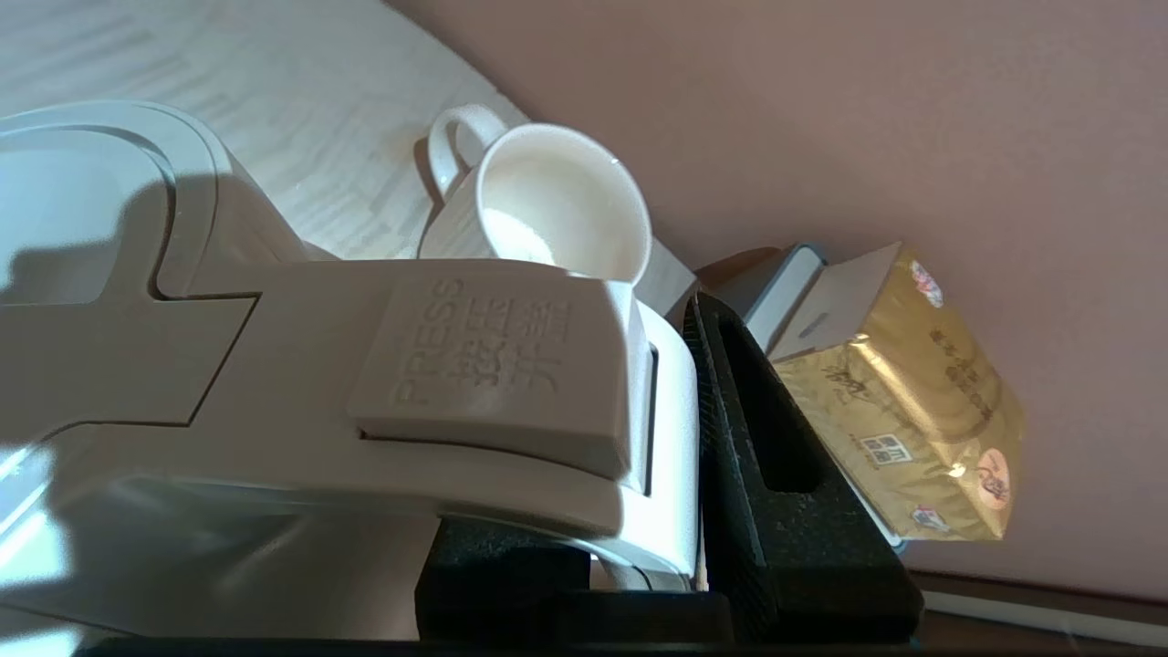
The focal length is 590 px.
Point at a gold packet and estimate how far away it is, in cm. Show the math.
Pixel: (913, 401)
Opposite edges: (820, 275), (1000, 539)
Span in pixels = √((1000 - 820)² + (539 - 275)²) = 320 px
Actual span ≈ 16.6 cm
Depth = focal length · actual span / span in pixels = 590 · 16.6 / 320 = 30.6 cm
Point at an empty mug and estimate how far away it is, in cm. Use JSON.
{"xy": [547, 210], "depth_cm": 31.8}
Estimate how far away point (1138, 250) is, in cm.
30.4
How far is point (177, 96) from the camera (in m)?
0.28
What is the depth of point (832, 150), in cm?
32.9
